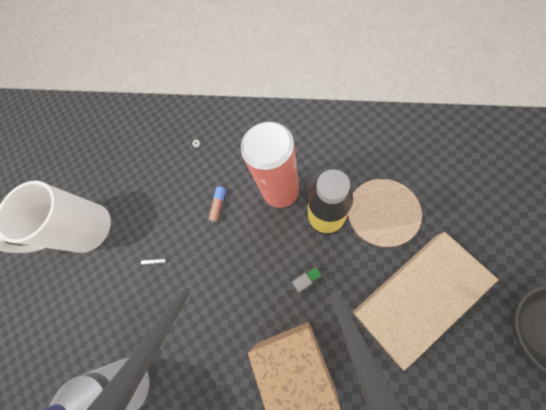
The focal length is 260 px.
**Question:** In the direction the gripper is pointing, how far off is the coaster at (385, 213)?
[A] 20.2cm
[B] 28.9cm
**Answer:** A

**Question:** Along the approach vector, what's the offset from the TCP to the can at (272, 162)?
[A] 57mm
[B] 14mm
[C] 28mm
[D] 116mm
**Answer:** D

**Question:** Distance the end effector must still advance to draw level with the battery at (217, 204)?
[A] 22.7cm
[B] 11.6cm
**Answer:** A

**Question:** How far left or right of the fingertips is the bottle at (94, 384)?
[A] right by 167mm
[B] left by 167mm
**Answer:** B

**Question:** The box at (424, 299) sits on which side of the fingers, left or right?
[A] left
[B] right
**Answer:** B

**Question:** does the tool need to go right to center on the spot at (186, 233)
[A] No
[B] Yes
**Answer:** A

